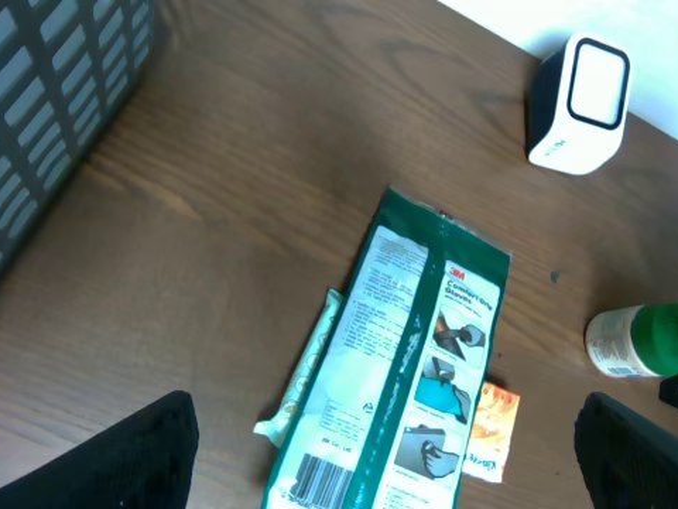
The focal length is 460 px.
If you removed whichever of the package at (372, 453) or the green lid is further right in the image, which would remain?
The package.
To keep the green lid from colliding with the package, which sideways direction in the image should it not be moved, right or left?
Left.
